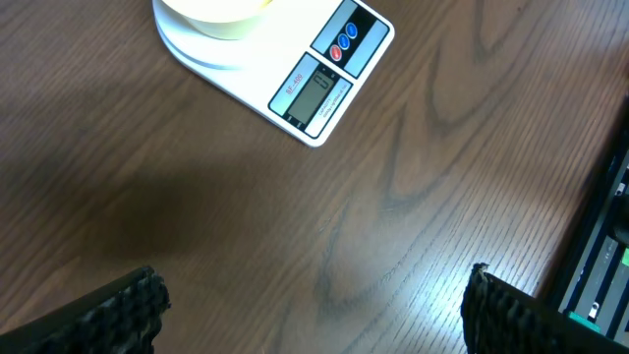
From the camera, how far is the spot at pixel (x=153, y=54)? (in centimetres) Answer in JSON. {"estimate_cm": 32.0}
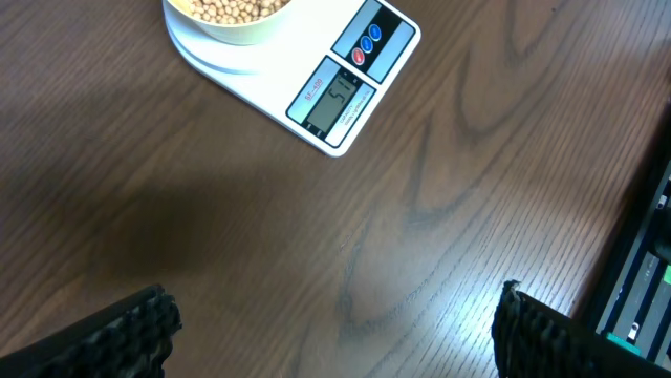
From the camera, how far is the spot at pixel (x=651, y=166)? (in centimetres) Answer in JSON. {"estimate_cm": 32.4}
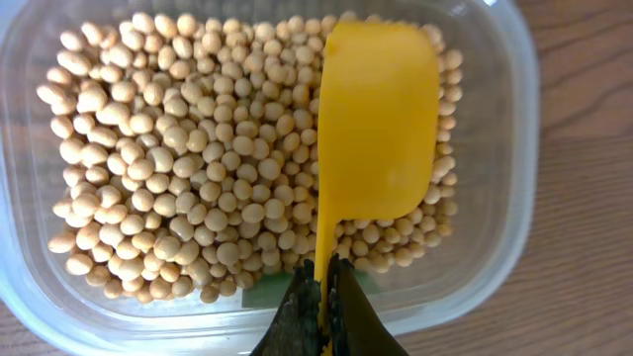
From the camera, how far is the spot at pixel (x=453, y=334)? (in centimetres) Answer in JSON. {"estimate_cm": 19.3}
